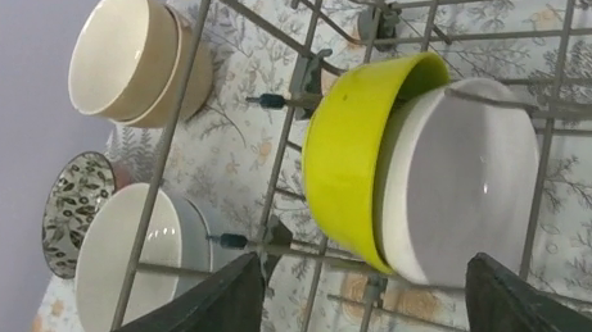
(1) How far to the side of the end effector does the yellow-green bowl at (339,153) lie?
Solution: Best guess: 1.1 cm to the left.
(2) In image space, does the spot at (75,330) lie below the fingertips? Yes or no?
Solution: Yes.
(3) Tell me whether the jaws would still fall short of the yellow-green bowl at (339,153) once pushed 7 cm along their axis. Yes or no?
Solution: yes
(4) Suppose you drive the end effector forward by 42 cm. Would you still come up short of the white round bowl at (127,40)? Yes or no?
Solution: no
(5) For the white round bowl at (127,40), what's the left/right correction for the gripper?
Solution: That's 20.0 cm to the left.
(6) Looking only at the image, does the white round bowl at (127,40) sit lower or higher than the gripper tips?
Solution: In the image, the white round bowl at (127,40) appears higher than the gripper tips.
